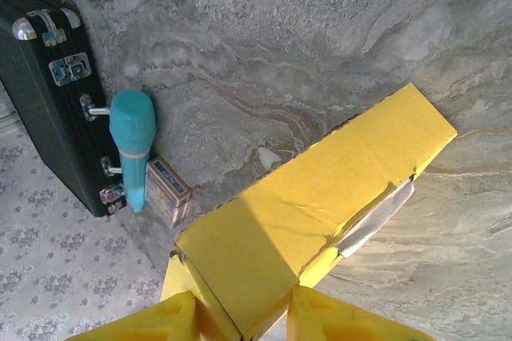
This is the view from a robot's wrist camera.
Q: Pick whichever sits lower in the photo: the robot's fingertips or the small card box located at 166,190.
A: the robot's fingertips
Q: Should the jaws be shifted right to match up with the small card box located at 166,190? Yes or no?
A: no
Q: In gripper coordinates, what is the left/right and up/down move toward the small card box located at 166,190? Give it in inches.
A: left 3.4 inches and down 3.8 inches
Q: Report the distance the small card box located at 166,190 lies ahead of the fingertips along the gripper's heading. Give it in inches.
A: 10.6 inches
